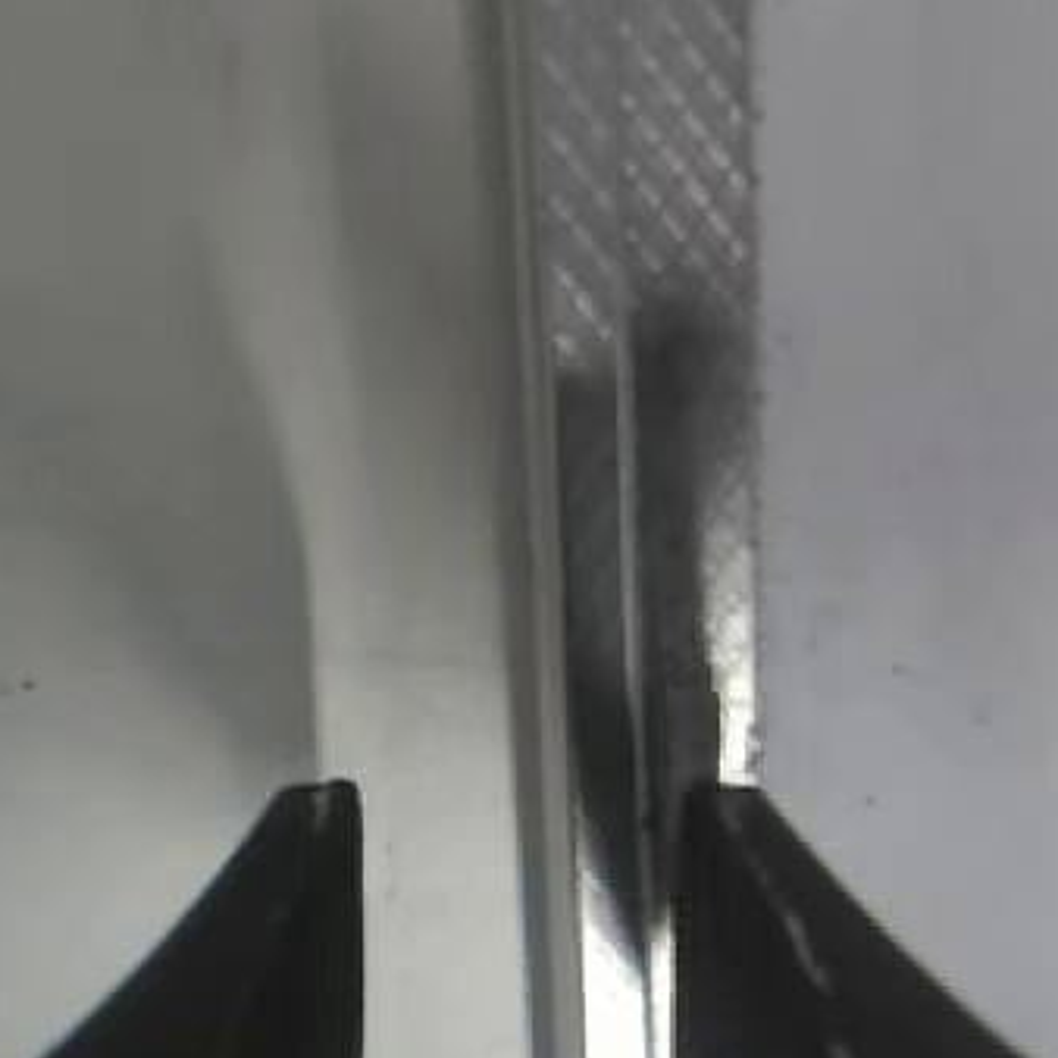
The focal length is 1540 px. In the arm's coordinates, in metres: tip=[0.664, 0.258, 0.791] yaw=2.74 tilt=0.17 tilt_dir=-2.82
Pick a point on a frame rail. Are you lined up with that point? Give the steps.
Frame rail: pixel (640, 258)
Where the gripper would land: (491, 907)
Gap right in the image ≈ 0.010 m
Gap up in the image ≈ 0.054 m
Image right, in the arm's axes = (cos(yaw), sin(yaw)) = (cos(2.74), sin(2.74)) = (-0.920, 0.391)
Image up, in the arm's axes = (-sin(yaw), cos(yaw)) = (-0.391, -0.920)
Move = gap right · image right + gap up · image up = 0.010 · (-0.920, 0.391) + 0.054 · (-0.391, -0.920) = (-0.030, -0.046) m
Goal = tip + move = (0.664, 0.258) + (-0.030, -0.046) = (0.634, 0.212) m
Length of the move = √((-0.030)² + (-0.046)²) = 0.055 m
Lined up (within 0.02 m)? 0.055 ≥ 0.02, so no
